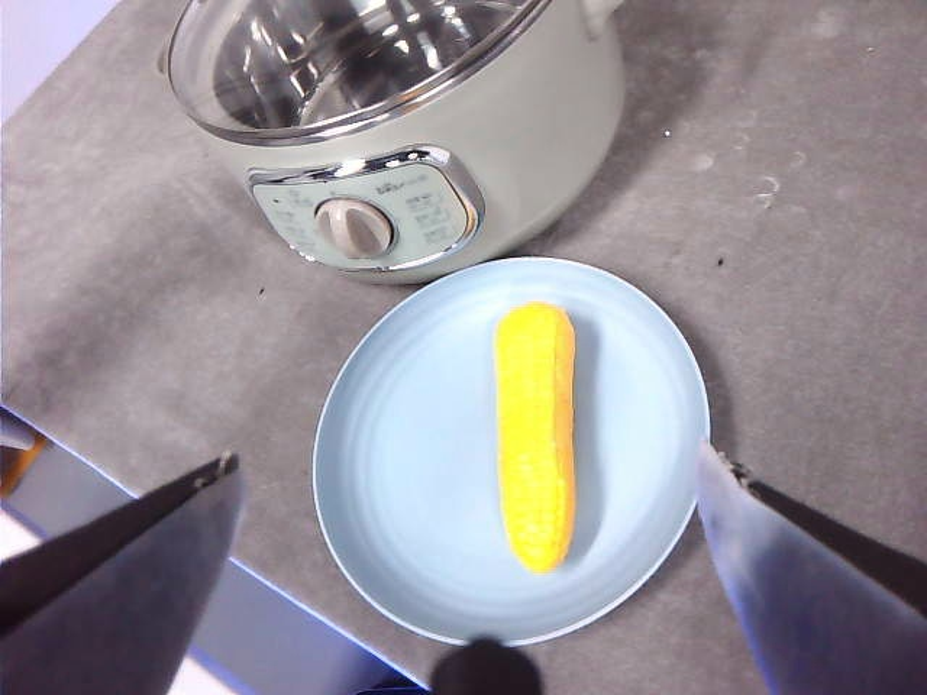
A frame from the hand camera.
Give the corn's coordinates in the camera frame, in millimeters, with axes x right, y up, z forward. [30, 1, 320]
